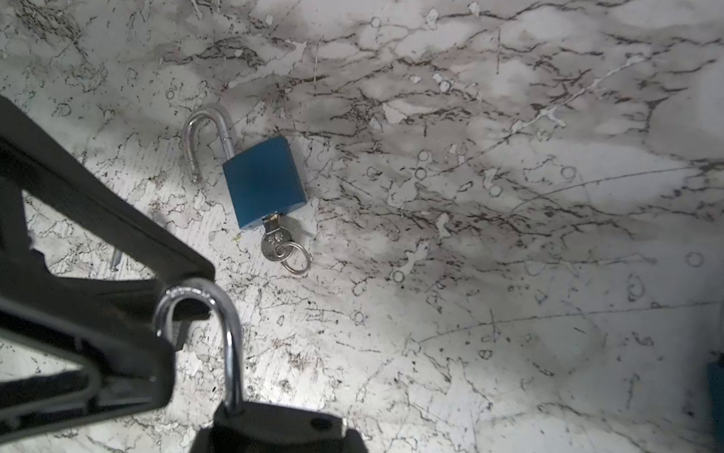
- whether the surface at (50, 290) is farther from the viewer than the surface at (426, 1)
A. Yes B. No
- B.
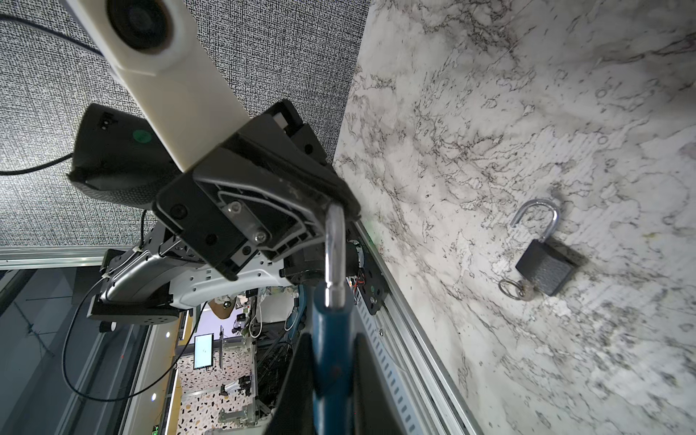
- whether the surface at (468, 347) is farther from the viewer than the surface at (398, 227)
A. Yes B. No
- B.
